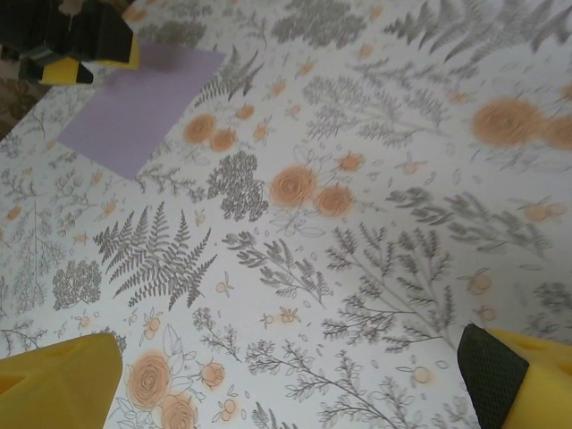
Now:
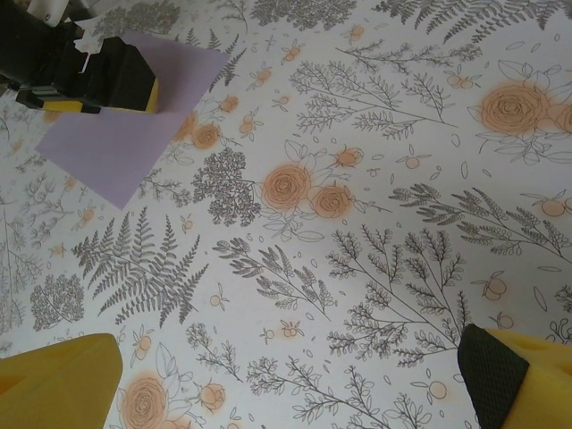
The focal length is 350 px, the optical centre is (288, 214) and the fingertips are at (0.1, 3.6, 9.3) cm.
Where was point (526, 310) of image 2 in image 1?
[507, 304]
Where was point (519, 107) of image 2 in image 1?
[510, 122]
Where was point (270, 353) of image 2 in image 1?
[268, 337]
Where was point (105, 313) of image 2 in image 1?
[120, 296]
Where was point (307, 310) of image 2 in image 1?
[305, 299]
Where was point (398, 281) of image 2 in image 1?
[390, 274]
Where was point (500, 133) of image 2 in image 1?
[492, 144]
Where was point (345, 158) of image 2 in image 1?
[348, 163]
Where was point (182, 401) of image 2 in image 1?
[185, 378]
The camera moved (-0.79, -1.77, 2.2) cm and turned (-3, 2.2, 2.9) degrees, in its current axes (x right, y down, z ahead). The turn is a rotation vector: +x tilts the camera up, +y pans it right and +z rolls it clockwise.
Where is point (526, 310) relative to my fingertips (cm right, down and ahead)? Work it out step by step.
Match in image 1: (507, 304)
Lens distortion: small
Without the rotation = (507, 304) rotated by (3, -2.2, -2.9) degrees = (490, 272)
Disparity in y = 272 − 310 = -38 px
Pixels from centre = 272 − 214 = 58 px
Depth = (focal length × move down − pixels from centre × move ahead) / disparity = (350 × (-1.77) − 58 × 2.2) / (-38) = (-619.5 − 127.6) / (-38) = -747.1 / (-38) = 19.7 cm
Right of the camera ≈ 13.6 cm
Down from the camera ≈ 5.5 cm
Offset = (right, down, depth) − fingertips = (13.6, 5.5, 19.7) − (0.1, 3.6, 9.3) = (13.5, 1.9, 10.4) cm
Between the fingers? no
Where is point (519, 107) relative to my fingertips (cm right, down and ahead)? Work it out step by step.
Match in image 1: (510, 122)
Lens distortion: small
Without the rotation = (510, 122) rotated by (3, -2.2, -2.9) degrees = (490, 94)
Disparity in x = 490 − 519 = -29 px
Pixels from centre = 490 − 288 = 202 px
Depth = (focal length × move right − pixels from centre × move ahead) / disparity = (350 × (-0.79) − 202 × 2.2) / (-29) = (-276.5 − 444.4) / (-29) = -720.9 / (-29) = 24.9 cm
Right of the camera ≈ 16.7 cm
Down from the camera ≈ -7.7 cm
Offset = (right, down, depth) − fingertips = (16.7, -7.7, 24.9) − (0.1, 3.6, 9.3) = (16.6, -11.3, 15.6) cm
Between the fingers? no
